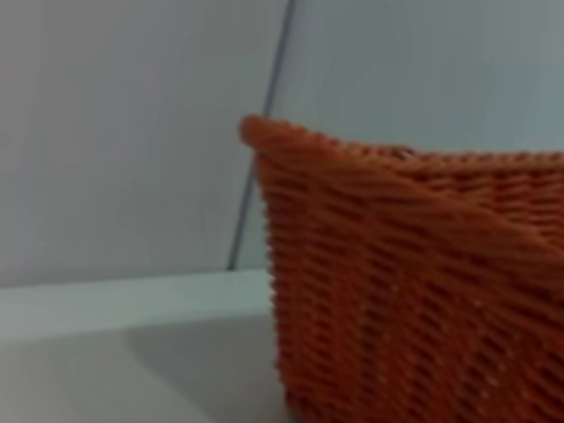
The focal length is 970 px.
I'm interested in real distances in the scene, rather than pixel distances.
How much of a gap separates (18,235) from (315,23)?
0.665 feet

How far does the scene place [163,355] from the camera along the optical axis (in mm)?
489

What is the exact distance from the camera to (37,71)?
481 millimetres

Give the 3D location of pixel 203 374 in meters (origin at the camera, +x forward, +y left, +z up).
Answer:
(0.477, 0.039, -0.081)

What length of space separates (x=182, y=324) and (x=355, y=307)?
0.534 feet

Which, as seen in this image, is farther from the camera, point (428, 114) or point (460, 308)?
point (428, 114)

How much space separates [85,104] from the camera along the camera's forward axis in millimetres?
503

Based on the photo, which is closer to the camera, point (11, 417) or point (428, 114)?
point (11, 417)

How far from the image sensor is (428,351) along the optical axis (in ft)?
1.187

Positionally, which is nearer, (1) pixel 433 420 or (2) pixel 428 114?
(1) pixel 433 420

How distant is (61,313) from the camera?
1.667ft

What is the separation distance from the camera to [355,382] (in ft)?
1.326

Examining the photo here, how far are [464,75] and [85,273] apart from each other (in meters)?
0.277

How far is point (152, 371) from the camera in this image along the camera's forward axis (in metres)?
0.470

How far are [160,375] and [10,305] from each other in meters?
0.096

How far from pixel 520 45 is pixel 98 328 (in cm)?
34.4

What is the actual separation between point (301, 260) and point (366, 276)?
0.041 meters

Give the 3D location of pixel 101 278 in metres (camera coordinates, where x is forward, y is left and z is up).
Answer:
(0.557, 0.103, -0.039)

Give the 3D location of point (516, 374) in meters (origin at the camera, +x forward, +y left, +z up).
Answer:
(0.331, -0.080, -0.056)

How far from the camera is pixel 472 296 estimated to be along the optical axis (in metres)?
0.335

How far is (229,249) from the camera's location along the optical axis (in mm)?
604
